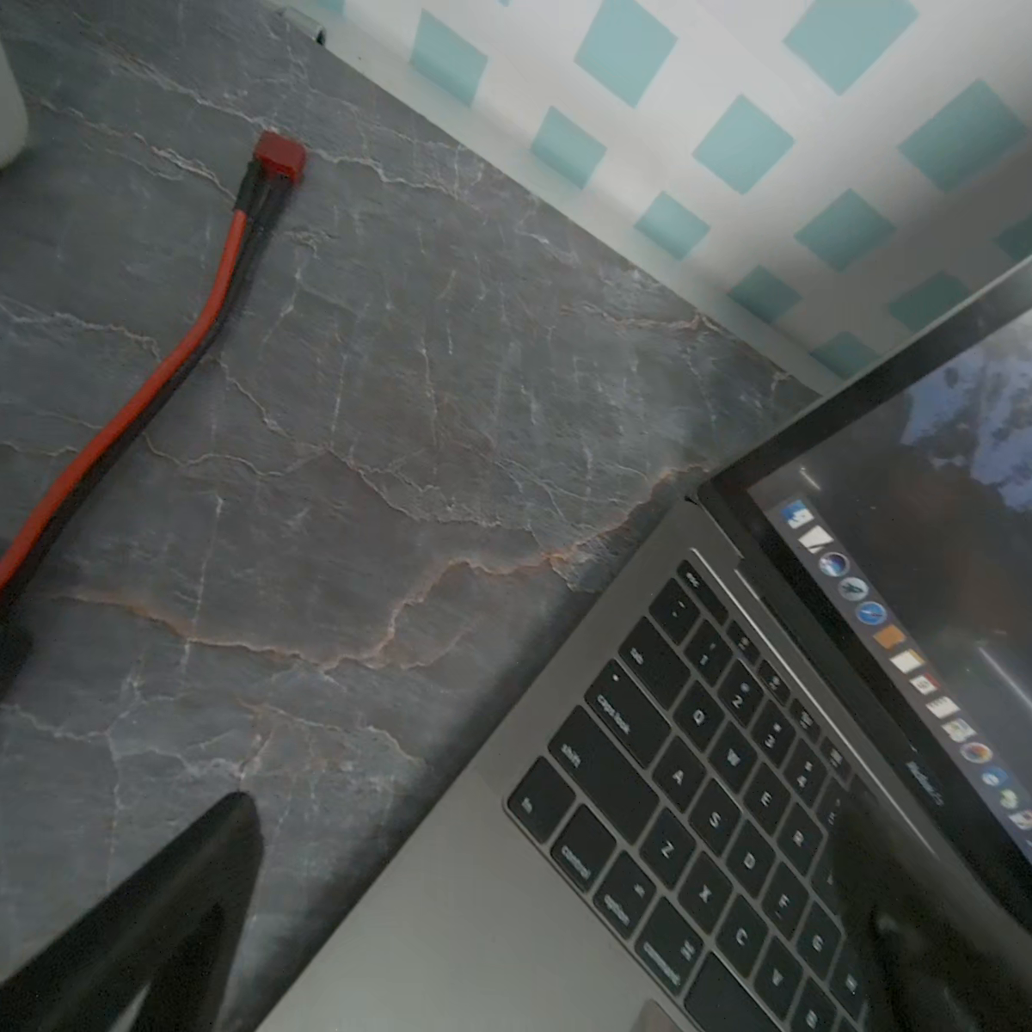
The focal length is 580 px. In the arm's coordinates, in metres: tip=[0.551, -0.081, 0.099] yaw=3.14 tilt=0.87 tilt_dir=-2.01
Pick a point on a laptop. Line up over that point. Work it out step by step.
Laptop: at (992, 614)
Going straight down, the gripper lands at: (413, 770)
Gap right in the picture: about 0.180 m
Gap up in the picture: about 0.042 m
Picture right, in the arm's axes = (cos(yaw), sin(yaw)) = (cos(3.14), sin(3.14)) = (-1.000, 0.002)
Picture up, in the arm's axes = (-sin(yaw), cos(yaw)) = (-0.002, -1.000)
Move = gap right * picture right + gap up * picture up = 0.180 * (-1.000, 0.002) + 0.042 * (-0.002, -1.000) = (-0.180, -0.042) m
Target = tip + move = (0.551, -0.081) + (-0.180, -0.042) = (0.371, -0.123) m
Length of the move = sqrt((-0.180)^2 + (-0.042)^2) = 0.185 m
Lined up before moving (within 0.02 m)? 0.185 >= 0.02, so no
